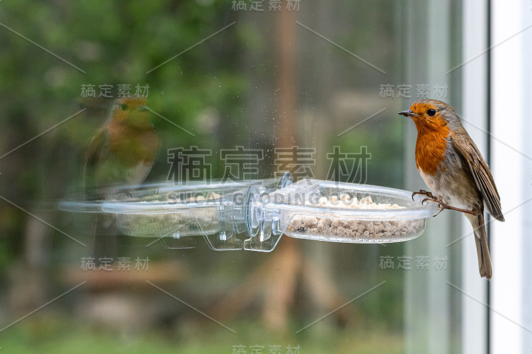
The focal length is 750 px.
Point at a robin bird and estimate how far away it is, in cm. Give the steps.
Position in the image: (455, 170)
Endpoints: (423, 99), (491, 277)
Apparent size = √((491 − 423)² + (277 − 99)²) = 191 px
Physical size ≈ 13.0 cm
Distance = focal length × physical size ÷ apparent size = 750 × 13.0 ÷ 191 = 51.0 cm
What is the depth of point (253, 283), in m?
0.710
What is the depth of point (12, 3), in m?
0.751
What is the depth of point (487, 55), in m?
0.656
